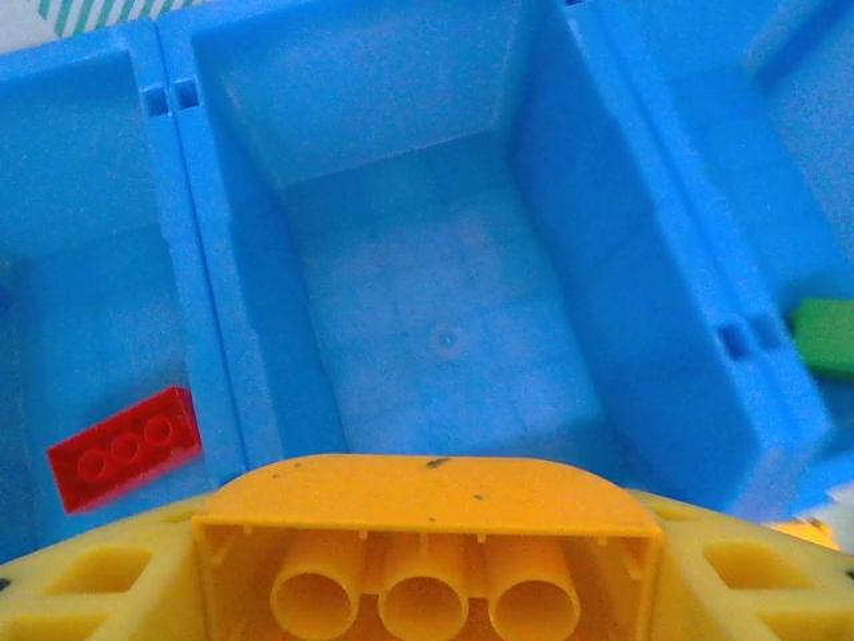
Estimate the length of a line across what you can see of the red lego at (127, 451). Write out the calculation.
True size ≈ 3.5 cm
Endpoints: (110, 418), (145, 485)
Size in pixels = √((145 - 110)² + (485 - 418)²) = 76 px
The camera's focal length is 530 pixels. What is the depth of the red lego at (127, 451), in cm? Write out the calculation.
Depth = focal length · true size / size in pixels = 530 · 3.5 / 76 = 24.4 cm
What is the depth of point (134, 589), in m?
0.06
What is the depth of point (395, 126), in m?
0.27
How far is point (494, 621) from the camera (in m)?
0.07
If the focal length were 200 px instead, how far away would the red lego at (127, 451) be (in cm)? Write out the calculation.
Depth = focal length · true size / size in pixels = 200 · 3.5 / 76 = 9.2 cm
